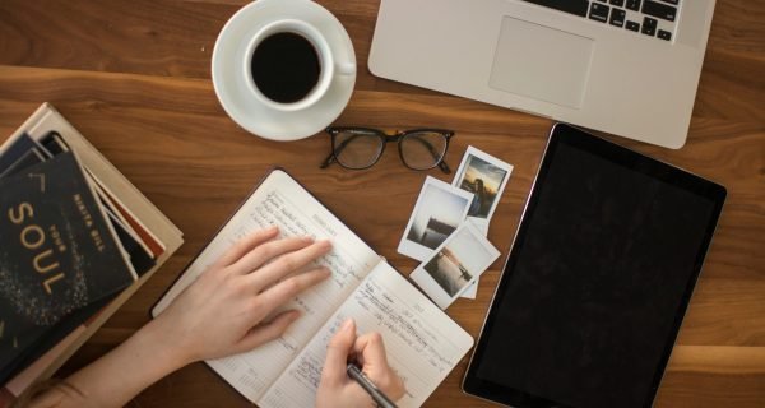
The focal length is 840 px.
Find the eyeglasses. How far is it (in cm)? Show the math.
Position in the image: (376, 140)
Edges: (332, 147), (448, 147)
Size in pixels = 448 - 332 = 116 px
Actual size ≈ 12.9 cm
Depth = focal length × actual size / size in pixels = 840 × 12.9 / 116 = 93.4 cm
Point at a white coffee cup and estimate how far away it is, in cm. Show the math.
Position in the image: (323, 63)
Edges: (245, 54), (355, 74)
Size in pixels = √((355 - 245)² + (74 - 54)²) = 112 px
Actual size ≈ 11.0 cm
Depth = focal length × actual size / size in pixels = 840 × 11.0 / 112 = 82.5 cm
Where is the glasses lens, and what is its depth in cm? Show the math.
Position in the image: (357, 148)
Edges: (334, 148), (381, 148)
Size in pixels = 381 - 334 = 47 px
Actual size ≈ 5.2 cm
Depth = focal length × actual size / size in pixels = 840 × 5.2 / 47 = 92.9 cm
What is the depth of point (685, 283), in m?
0.984
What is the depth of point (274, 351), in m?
0.907
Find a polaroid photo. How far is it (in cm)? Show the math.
Position in the image: (454, 265)
Edges: (425, 292), (485, 237)
Size in pixels = √((485 - 425)² + (292 - 237)²) = 81 px
Actual size ≈ 9.1 cm
Depth = focal length × actual size / size in pixels = 840 × 9.1 / 81 = 94.4 cm
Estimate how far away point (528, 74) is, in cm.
93.9
